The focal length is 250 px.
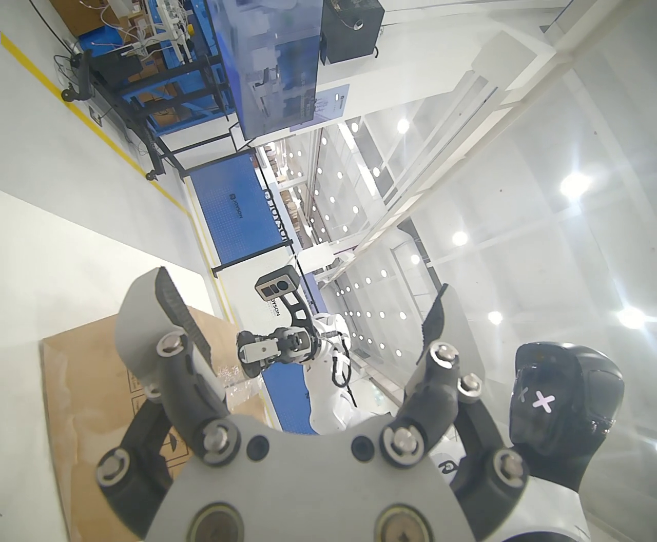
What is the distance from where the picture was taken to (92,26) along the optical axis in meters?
1.689

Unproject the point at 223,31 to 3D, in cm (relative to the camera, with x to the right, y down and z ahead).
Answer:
(-61.7, -165.0, 154.9)

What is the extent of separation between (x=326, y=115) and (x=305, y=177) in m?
3.522

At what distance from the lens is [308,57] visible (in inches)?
76.32

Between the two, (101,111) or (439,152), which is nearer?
(101,111)

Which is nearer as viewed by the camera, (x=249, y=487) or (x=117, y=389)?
(x=249, y=487)

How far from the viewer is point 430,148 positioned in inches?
166.54

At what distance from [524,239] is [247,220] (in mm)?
4231

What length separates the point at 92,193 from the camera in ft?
4.674

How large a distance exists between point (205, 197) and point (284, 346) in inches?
141.39

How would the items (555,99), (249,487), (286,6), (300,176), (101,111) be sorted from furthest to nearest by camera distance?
1. (300,176)
2. (555,99)
3. (101,111)
4. (286,6)
5. (249,487)

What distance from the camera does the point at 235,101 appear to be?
211.1 centimetres

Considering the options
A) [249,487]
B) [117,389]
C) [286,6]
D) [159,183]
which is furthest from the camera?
[159,183]

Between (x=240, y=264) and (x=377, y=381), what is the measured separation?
5278 mm

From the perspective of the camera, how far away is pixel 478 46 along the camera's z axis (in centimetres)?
282.4

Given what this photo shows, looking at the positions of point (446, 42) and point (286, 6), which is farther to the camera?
point (446, 42)

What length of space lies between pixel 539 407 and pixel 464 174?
488.8 centimetres

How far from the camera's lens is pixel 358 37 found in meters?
2.373

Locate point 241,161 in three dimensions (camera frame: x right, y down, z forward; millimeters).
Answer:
(-1032, -1609, 3449)

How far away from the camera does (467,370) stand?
0.272ft

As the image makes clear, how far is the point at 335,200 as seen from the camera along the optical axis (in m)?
6.779

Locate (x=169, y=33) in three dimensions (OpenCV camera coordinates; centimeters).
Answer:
(-116.2, -194.7, 180.2)

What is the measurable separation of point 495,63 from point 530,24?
524mm
